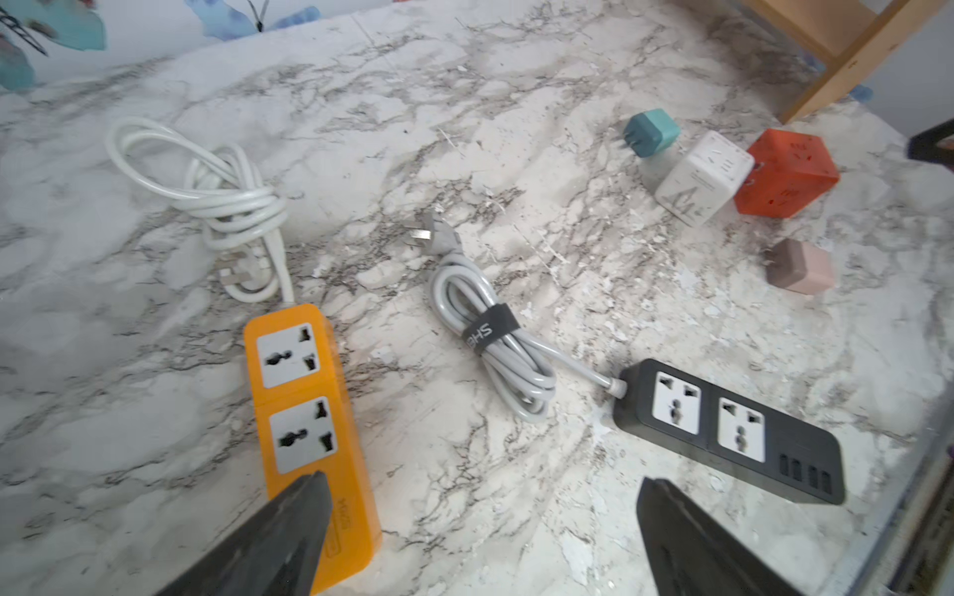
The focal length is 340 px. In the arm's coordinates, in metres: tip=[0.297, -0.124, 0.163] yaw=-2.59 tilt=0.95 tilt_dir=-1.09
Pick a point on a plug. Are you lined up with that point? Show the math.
Plug: at (432, 234)
Going straight down, the gripper lands at: (458, 490)
Offset right in the image ~ -0.029 m
Offset up in the image ~ 0.186 m
Image right, in the arm's axes = (cos(yaw), sin(yaw)) = (cos(-2.59), sin(-2.59)) = (-0.852, -0.524)
Image up, in the arm's axes = (-sin(yaw), cos(yaw)) = (0.524, -0.852)
Move = offset right * image right + offset up * image up = -0.029 * (-0.852, -0.524) + 0.186 * (0.524, -0.852) = (0.122, -0.143) m
Goal = tip + move = (0.297, -0.124) + (0.122, -0.143) = (0.419, -0.267) m
Distance to move = sqrt(0.122**2 + (-0.143)**2) = 0.188 m
Lined up (within 0.02 m)? 0.188 >= 0.02, so no
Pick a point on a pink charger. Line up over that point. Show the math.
Pink charger: at (800, 269)
Going straight down, the gripper lands at: (458, 490)
Offset right in the image ~ 0.318 m
Offset up in the image ~ 0.174 m
Image right, in the arm's axes = (cos(yaw), sin(yaw)) = (cos(-2.59), sin(-2.59)) = (-0.852, -0.524)
Image up, in the arm's axes = (-sin(yaw), cos(yaw)) = (0.524, -0.852)
Move = offset right * image right + offset up * image up = 0.318 * (-0.852, -0.524) + 0.174 * (0.524, -0.852) = (-0.180, -0.315) m
Goal = tip + move = (0.297, -0.124) + (-0.180, -0.315) = (0.117, -0.439) m
Distance to move = sqrt((-0.180)**2 + (-0.315)**2) = 0.363 m
Lined up before the move (within 0.02 m)? 0.363 >= 0.02, so no
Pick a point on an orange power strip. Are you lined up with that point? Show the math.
Orange power strip: at (299, 394)
Going straight down, the gripper lands at: (458, 490)
Offset right in the image ~ -0.104 m
Offset up in the image ~ 0.051 m
Image right, in the arm's axes = (cos(yaw), sin(yaw)) = (cos(-2.59), sin(-2.59)) = (-0.852, -0.524)
Image up, in the arm's axes = (-sin(yaw), cos(yaw)) = (0.524, -0.852)
Move = offset right * image right + offset up * image up = -0.104 * (-0.852, -0.524) + 0.051 * (0.524, -0.852) = (0.115, 0.011) m
Goal = tip + move = (0.297, -0.124) + (0.115, 0.011) = (0.412, -0.113) m
Distance to move = sqrt(0.115**2 + 0.011**2) = 0.116 m
Lined up (within 0.02 m)? 0.116 >= 0.02, so no
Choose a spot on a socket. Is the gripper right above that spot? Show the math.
Socket: at (786, 454)
Going straight down, the gripper lands at: (458, 490)
Offset right in the image ~ 0.234 m
Offset up in the image ~ 0.022 m
Image right, in the arm's axes = (cos(yaw), sin(yaw)) = (cos(-2.59), sin(-2.59)) = (-0.852, -0.524)
Image up, in the arm's axes = (-sin(yaw), cos(yaw)) = (0.524, -0.852)
Move = offset right * image right + offset up * image up = 0.234 * (-0.852, -0.524) + 0.022 * (0.524, -0.852) = (-0.188, -0.141) m
Goal = tip + move = (0.297, -0.124) + (-0.188, -0.141) = (0.109, -0.265) m
Distance to move = sqrt((-0.188)**2 + (-0.141)**2) = 0.235 m
Lined up (within 0.02 m)? 0.235 >= 0.02, so no
